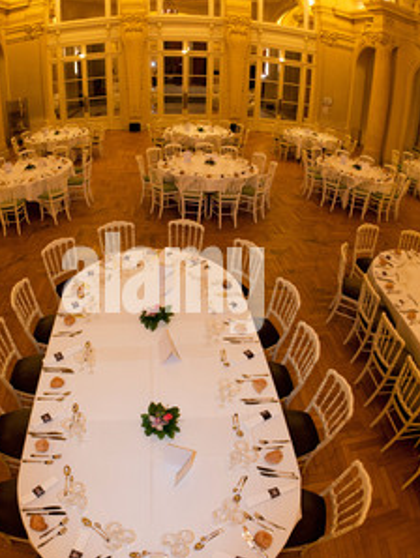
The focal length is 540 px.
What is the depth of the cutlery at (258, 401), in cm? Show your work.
Endpoints: (241, 402), (279, 401)
True size: about 26.2 cm
Apparent size = sqrt((279 - 241)^2 + (402 - 401)^2) = 38 px
Depth = focal length * true size / apparent size = 540 * 26.2 / 38 = 372.3 cm
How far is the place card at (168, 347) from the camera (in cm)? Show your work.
Endpoints: (164, 327), (177, 360)
True size: about 27.4 cm
Apparent size = sqrt((177 - 164)^2 + (360 - 327)^2) = 35 px
Depth = focal length * true size / apparent size = 540 * 27.4 / 35 = 422.7 cm
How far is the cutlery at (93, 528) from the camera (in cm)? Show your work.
Endpoints: (80, 519), (108, 538)
True size: about 18.6 cm
Apparent size = sqrt((108 - 80)^2 + (538 - 519)^2) = 34 px
Depth = focal length * true size / apparent size = 540 * 18.6 / 34 = 295.4 cm
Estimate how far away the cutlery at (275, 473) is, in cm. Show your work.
Endpoints: (258, 470), (298, 476)
True size: about 24.3 cm
Apparent size = sqrt((298 - 258)^2 + (476 - 470)^2) = 40 px
Depth = focal length * true size / apparent size = 540 * 24.3 / 40 = 328.1 cm
